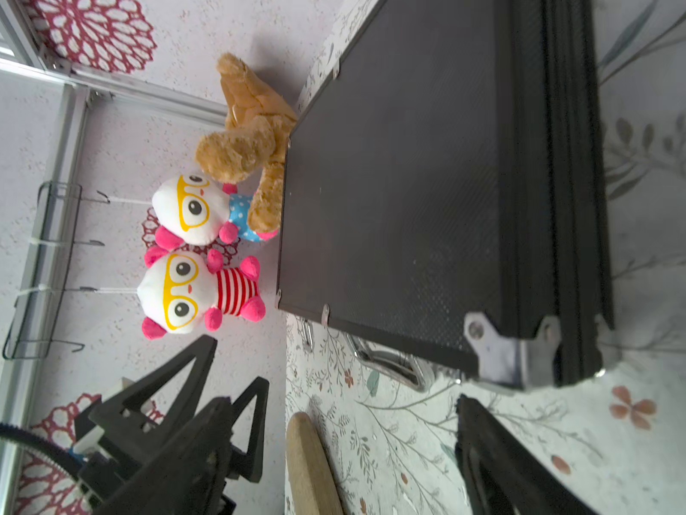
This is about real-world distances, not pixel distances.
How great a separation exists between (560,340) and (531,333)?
1.4 cm

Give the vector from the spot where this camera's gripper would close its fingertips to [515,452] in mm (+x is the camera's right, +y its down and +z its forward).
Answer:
(43, -3, -23)

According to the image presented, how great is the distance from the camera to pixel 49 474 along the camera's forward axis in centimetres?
42.2

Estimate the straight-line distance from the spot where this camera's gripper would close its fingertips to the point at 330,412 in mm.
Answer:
284

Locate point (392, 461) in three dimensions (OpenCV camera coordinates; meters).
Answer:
(0.041, 0.159, 0.243)

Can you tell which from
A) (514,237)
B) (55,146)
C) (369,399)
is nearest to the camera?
(514,237)

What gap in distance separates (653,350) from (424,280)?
0.088 m

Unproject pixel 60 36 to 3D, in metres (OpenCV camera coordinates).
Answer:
(-0.450, -0.327, 0.452)

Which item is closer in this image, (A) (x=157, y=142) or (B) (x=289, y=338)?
(B) (x=289, y=338)

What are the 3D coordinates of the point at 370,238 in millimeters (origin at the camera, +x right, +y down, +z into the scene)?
(16, -11, 174)

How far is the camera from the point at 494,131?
0.105 m

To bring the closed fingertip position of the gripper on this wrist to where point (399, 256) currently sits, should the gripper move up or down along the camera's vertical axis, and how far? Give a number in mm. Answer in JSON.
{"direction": "up", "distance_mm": 50}

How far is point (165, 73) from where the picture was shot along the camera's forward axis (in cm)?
52.4

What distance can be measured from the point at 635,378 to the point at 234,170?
0.390m

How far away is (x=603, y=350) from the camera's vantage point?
0.124 meters

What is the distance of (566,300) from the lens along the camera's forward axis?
0.103 m

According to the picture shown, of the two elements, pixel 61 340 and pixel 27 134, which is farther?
pixel 27 134

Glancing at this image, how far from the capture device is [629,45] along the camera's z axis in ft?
0.397

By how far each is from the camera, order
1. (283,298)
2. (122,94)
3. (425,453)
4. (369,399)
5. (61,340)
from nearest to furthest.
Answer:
(425,453) < (369,399) < (283,298) < (61,340) < (122,94)

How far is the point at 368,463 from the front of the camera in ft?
0.900

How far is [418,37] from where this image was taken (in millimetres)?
150

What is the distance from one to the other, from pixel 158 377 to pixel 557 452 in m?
0.234

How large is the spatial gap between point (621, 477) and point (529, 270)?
0.096 meters

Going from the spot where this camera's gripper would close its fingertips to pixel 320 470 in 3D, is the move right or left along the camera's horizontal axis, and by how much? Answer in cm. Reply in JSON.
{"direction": "left", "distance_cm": 2.6}

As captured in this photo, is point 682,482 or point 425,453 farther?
point 425,453

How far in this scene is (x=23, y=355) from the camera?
15.78 inches

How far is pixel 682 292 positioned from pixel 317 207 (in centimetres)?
21.6
